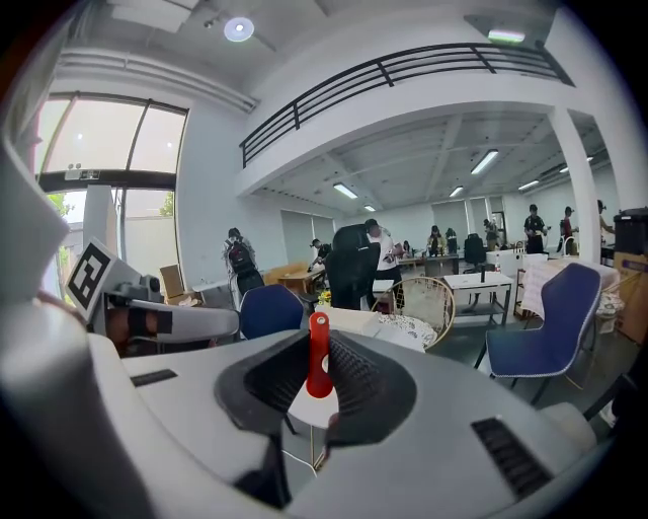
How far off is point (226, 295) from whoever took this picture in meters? ~2.22 m
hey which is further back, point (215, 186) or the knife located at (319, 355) point (215, 186)
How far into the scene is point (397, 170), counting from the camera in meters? ~3.04 m
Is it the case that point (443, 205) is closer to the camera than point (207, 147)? nope
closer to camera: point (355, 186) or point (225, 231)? point (225, 231)
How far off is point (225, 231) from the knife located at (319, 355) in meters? ~3.12 m
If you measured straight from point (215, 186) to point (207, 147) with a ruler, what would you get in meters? ~0.86 m
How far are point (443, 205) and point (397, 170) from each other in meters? ~2.41 m
